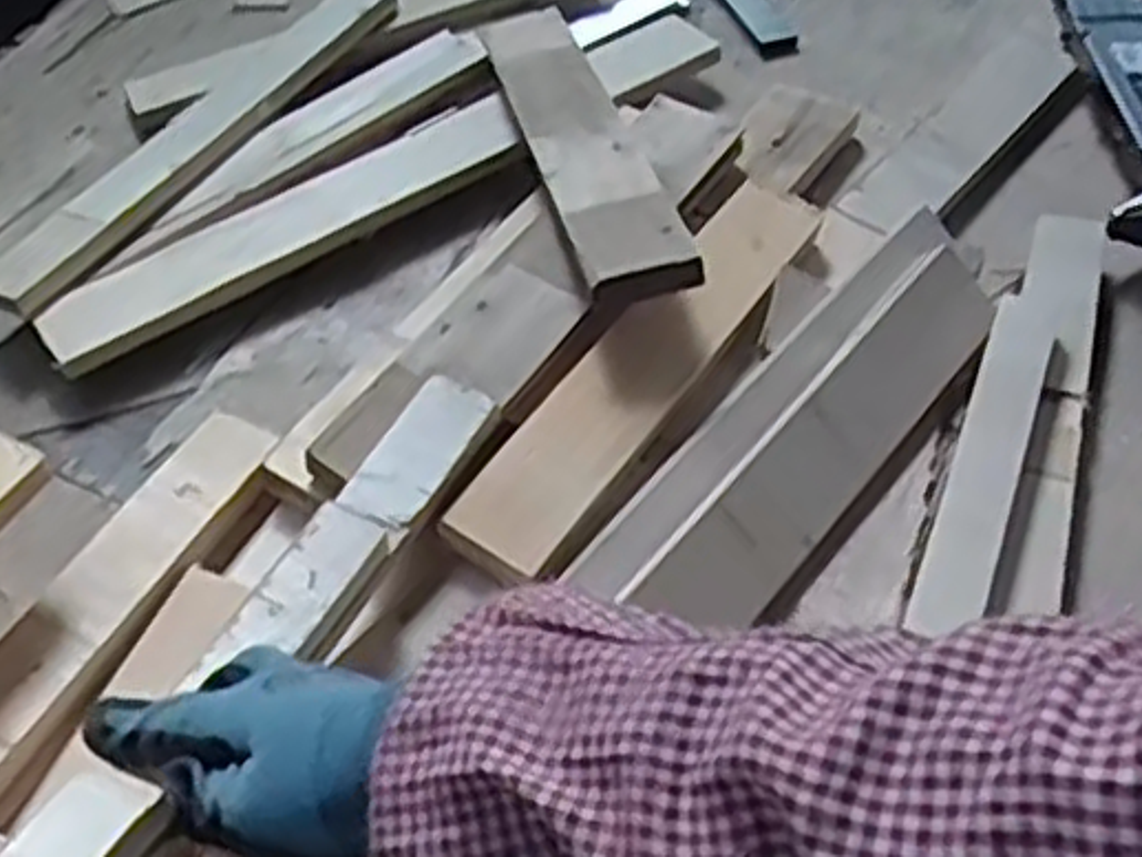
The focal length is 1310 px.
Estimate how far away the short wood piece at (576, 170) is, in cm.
73.8
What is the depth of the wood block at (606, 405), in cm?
63.8
